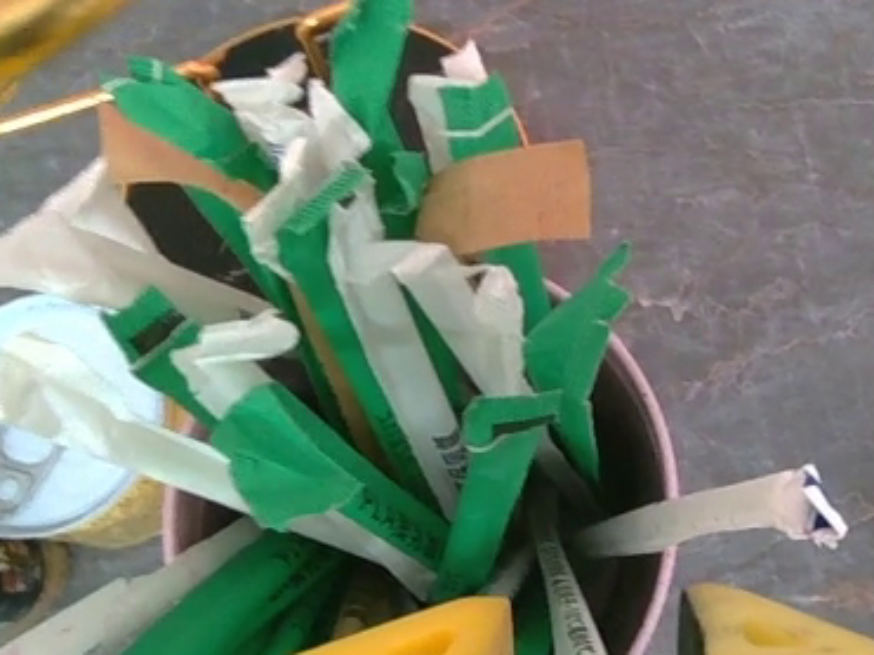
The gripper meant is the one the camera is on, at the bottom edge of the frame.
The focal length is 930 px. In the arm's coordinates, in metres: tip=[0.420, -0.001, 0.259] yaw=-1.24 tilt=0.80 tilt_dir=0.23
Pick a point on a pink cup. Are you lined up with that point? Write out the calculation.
Pink cup: at (649, 446)
Spot straight below the gripper: (579, 636)
Gap right in the picture ≈ 0.020 m
Gap up in the picture ≈ 0.037 m
Picture right, in the arm's axes = (cos(yaw), sin(yaw)) = (cos(-1.24), sin(-1.24)) = (0.325, -0.946)
Picture up, in the arm's axes = (-sin(yaw), cos(yaw)) = (0.946, 0.325)
Move = gap right × picture right + gap up × picture up = 0.020 × (0.325, -0.946) + 0.037 × (0.946, 0.325) = (0.042, -0.007) m
Goal = tip + move = (0.420, -0.001) + (0.042, -0.007) = (0.462, -0.008) m
Length of the move = √(0.042² + (-0.007)²) = 0.043 m
Lined up (within 0.02 m)? 0.043 ≥ 0.02, so no
